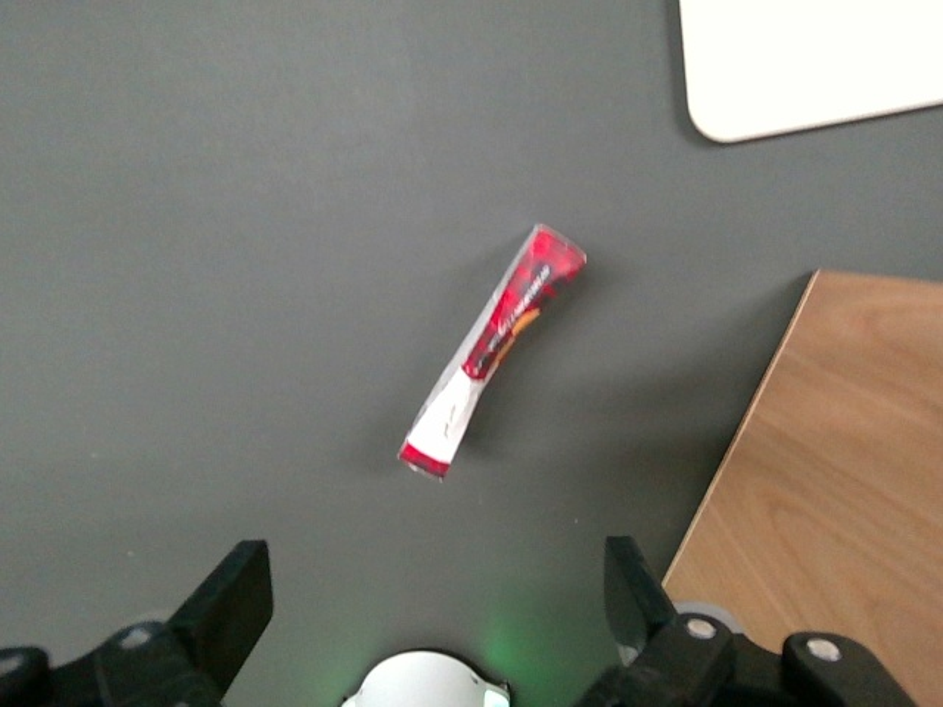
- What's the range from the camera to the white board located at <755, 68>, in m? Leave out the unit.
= 0.462
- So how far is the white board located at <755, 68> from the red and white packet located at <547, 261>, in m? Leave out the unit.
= 0.250
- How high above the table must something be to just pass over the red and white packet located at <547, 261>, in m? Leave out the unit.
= 0.114
